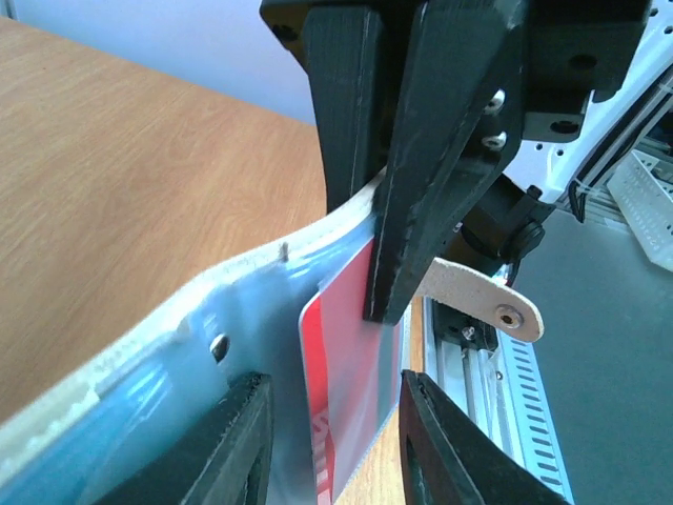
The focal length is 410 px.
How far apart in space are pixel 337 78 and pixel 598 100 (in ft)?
0.29

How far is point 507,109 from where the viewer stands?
0.11 m

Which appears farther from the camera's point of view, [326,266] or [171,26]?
[171,26]

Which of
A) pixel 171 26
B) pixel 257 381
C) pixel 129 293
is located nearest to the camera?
pixel 257 381

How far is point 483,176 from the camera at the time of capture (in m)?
0.12

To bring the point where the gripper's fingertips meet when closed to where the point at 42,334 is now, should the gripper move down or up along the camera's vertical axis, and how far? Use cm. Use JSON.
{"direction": "down", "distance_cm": 3.1}

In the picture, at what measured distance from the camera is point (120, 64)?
63.7 centimetres

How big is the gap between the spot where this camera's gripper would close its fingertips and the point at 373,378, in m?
0.03

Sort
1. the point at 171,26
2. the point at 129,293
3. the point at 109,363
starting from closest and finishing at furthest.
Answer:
the point at 109,363 → the point at 129,293 → the point at 171,26

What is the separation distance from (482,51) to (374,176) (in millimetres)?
38

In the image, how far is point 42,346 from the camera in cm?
30.5

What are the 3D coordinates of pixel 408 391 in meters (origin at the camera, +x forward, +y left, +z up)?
(0.083, -0.015, -0.029)

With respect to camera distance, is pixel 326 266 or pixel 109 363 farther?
pixel 326 266

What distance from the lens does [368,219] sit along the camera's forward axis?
99 millimetres

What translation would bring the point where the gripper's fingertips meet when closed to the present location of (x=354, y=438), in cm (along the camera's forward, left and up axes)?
(2.8, -0.6, -2.3)

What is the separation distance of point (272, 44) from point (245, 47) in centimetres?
4.5

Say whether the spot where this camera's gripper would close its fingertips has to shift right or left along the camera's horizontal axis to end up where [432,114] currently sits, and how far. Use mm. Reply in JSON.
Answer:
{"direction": "right", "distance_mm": 21}

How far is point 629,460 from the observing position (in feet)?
1.26

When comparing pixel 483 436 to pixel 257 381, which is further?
pixel 257 381

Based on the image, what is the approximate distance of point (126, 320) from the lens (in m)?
0.34

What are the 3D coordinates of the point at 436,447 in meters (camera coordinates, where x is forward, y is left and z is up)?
(0.062, -0.016, -0.030)

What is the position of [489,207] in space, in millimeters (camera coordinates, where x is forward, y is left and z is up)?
(397, -151, 40)

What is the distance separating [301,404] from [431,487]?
0.05 m

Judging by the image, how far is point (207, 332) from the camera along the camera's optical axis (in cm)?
7.6

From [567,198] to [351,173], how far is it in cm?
72.2

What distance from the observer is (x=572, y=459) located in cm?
36.6
